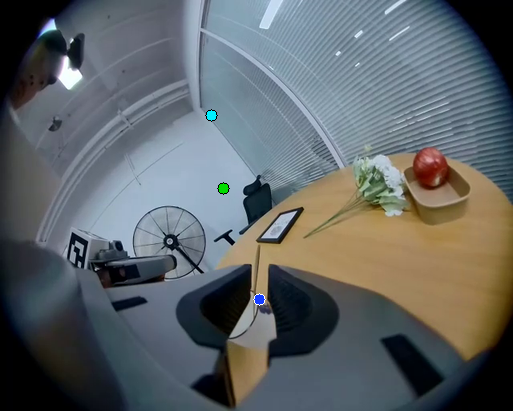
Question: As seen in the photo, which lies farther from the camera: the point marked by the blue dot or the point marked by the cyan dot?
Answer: That would be the point marked by the cyan dot.

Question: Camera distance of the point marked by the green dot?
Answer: Close to 1.56 meters.

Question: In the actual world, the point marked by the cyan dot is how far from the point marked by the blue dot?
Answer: Close to 1.89 meters.

